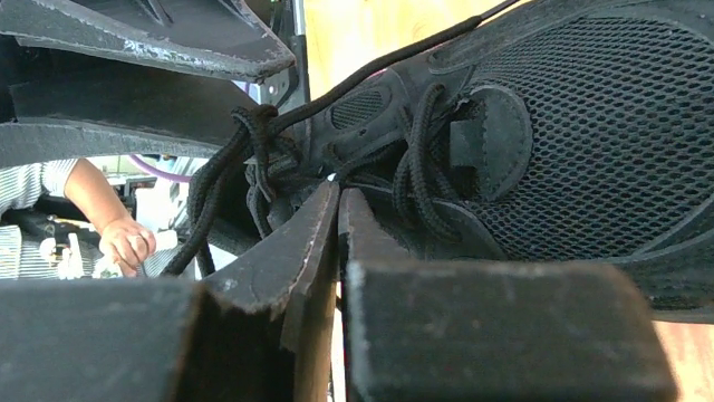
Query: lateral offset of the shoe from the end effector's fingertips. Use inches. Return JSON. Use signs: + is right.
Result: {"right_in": 2.3}
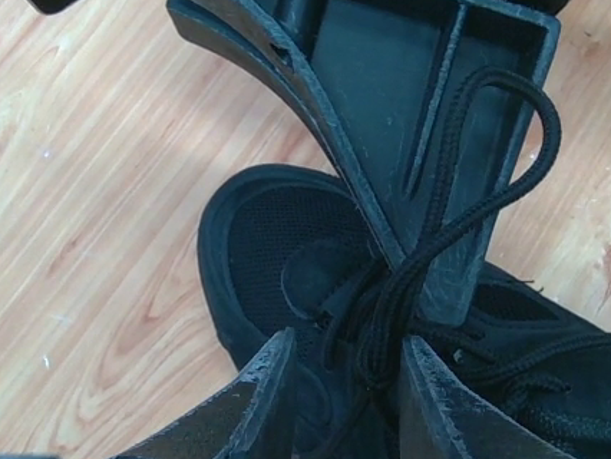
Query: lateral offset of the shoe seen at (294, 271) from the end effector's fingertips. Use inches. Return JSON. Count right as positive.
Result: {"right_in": -0.7}
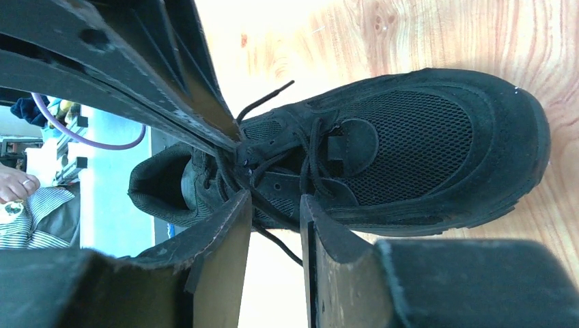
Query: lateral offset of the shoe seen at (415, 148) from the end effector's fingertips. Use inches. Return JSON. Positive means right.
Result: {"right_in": 2.5}
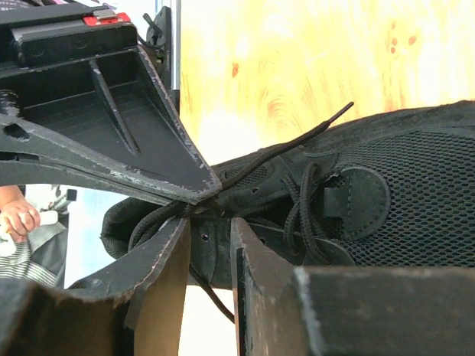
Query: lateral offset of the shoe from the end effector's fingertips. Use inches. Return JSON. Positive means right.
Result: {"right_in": 2.9}
